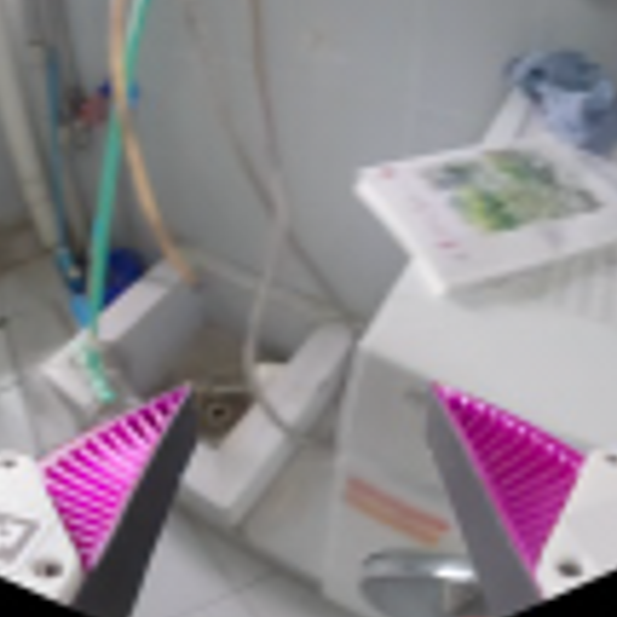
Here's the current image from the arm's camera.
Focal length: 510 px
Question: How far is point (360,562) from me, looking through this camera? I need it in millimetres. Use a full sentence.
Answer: In this image, the depth of point (360,562) is roughly 550 mm.

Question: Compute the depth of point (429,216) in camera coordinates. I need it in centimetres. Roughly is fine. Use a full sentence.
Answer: In camera coordinates, point (429,216) has a depth of 40 cm.

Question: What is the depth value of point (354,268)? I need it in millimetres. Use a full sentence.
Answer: The range from the camera to point (354,268) is 1189 mm.

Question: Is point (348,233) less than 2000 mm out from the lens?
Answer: yes

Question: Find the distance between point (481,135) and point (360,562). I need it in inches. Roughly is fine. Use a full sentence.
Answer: Measured point to point, point (481,135) and point (360,562) are 28 in apart.

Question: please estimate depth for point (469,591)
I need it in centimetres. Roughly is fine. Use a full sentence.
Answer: Measured from the camera, point (469,591) is 42 cm away.

